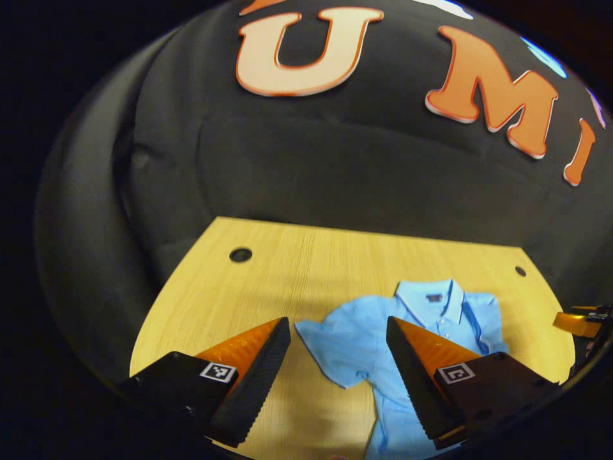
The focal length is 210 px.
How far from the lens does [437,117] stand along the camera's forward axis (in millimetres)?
273

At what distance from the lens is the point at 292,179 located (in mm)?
468

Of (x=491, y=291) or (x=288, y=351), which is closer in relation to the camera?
(x=288, y=351)

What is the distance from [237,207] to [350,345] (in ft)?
1.58

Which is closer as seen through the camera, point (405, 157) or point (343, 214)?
point (405, 157)

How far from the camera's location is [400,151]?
0.36 metres

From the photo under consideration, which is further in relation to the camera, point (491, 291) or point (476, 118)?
point (491, 291)

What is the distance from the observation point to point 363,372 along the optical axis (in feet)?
0.71

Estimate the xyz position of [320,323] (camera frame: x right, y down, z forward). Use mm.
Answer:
(17, 172, 299)

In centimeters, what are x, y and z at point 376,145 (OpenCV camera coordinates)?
(13.4, -19.5, 36.0)

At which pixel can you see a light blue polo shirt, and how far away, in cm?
(373, 335), 27.2 cm

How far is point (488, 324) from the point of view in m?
0.23

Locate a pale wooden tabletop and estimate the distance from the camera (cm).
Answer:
[288,268], 41.3 cm

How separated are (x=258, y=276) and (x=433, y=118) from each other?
494 mm

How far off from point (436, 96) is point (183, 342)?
2.134 ft

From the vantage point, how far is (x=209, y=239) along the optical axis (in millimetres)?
489

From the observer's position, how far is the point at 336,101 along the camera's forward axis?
11.93 inches

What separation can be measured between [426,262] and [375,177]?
0.879 ft

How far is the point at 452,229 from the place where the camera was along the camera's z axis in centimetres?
48.9
